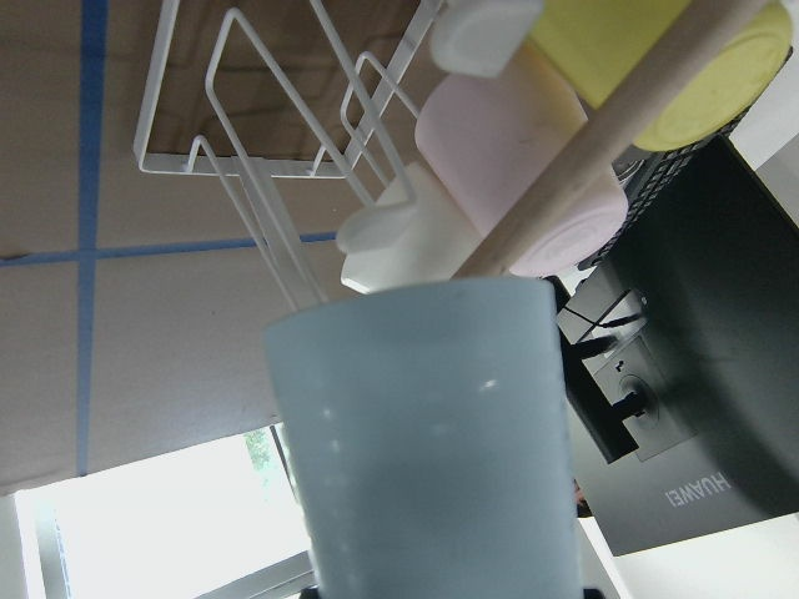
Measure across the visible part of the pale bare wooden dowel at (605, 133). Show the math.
True span: about 1.2 cm
Opposite edges: (591, 119), (624, 150)
Span in pixels = sqrt((624 - 591)^2 + (150 - 119)^2) = 45 px
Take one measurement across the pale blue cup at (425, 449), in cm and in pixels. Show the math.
True span: about 5.7 cm
Opposite edges: (292, 466), (565, 433)
Span in pixels = sqrt((565 - 292)^2 + (466 - 433)^2) = 275 px
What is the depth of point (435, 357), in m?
0.10
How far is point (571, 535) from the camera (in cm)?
12.0
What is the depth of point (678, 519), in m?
0.68
